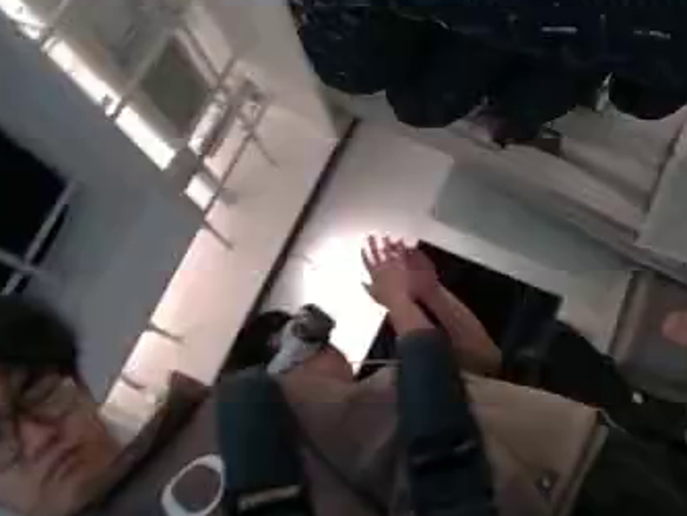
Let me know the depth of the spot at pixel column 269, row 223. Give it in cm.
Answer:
About 477.7 cm
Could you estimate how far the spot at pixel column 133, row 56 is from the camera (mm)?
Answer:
About 3581 mm
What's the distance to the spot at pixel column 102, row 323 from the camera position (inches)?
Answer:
About 141.2 in
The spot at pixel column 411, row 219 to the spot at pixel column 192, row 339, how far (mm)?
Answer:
About 1360 mm
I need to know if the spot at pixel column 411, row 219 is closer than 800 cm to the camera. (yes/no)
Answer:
Yes
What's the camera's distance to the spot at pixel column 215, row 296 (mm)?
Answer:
About 4714 mm
